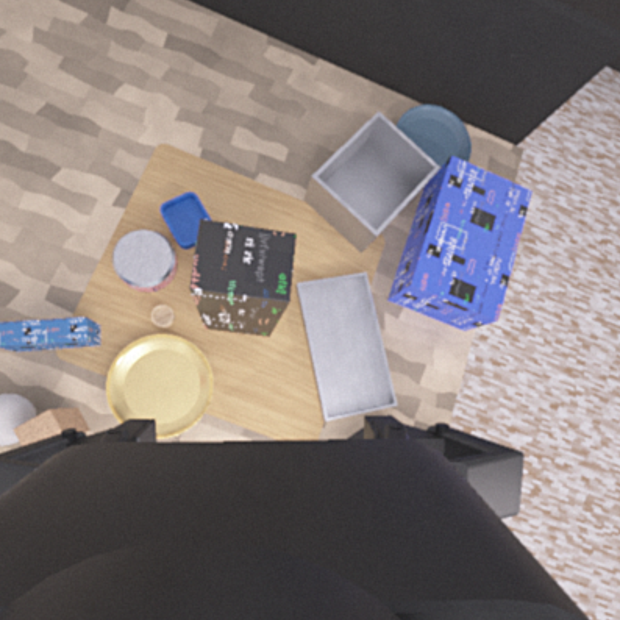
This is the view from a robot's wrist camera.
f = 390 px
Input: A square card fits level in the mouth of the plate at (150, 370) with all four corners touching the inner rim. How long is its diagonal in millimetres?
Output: 140
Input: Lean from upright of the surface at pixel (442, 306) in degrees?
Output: 1
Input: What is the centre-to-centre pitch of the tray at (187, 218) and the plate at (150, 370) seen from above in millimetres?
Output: 247
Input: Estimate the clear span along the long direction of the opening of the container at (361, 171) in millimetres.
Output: 144
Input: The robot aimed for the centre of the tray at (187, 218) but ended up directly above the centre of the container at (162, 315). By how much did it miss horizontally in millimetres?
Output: 150
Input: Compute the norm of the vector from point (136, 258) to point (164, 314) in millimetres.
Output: 86
